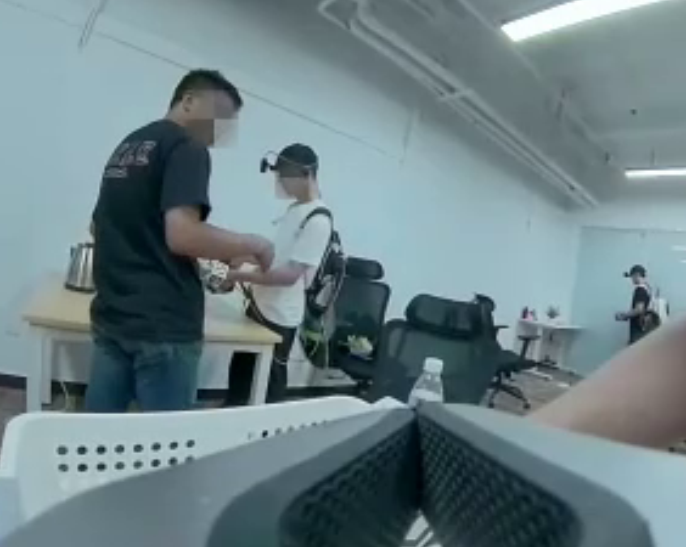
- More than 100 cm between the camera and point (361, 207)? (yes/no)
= yes
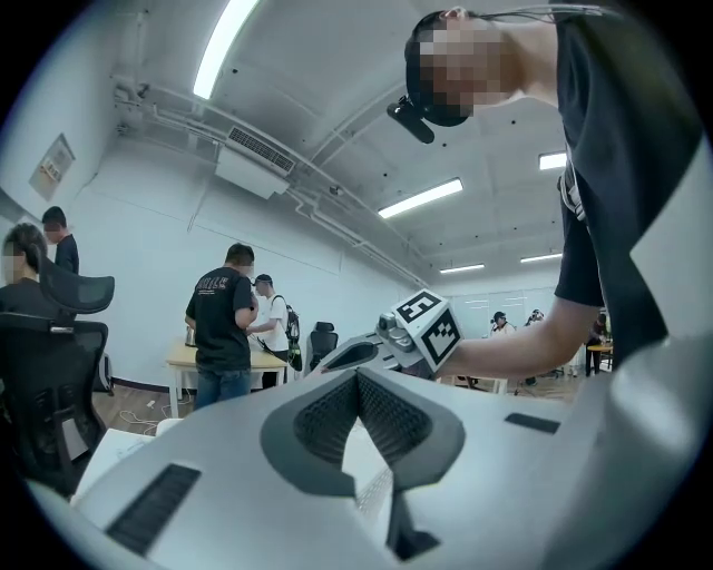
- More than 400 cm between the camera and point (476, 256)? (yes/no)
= yes
